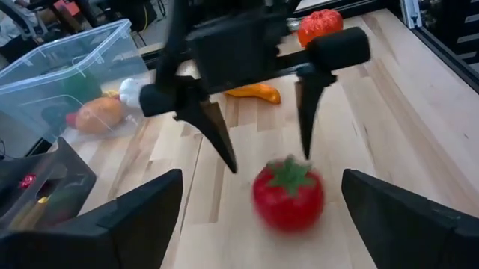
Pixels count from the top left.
(1) Is the tomato seen at (x=288, y=196) inside 19 cm of the manipulator's finger tips?
Options: No | Yes
Solution: Yes
(2) Along the tool's pointing axis, how far past the tip is the yellow-orange round fruit seen at (x=100, y=113)?
Options: 30 cm | 20 cm
Solution: 30 cm
(3) Estimate how far the yellow-orange round fruit seen at (x=100, y=113) sits to the left or right of the gripper tips.
Options: 25 cm to the right | 25 cm to the left
Solution: 25 cm to the left
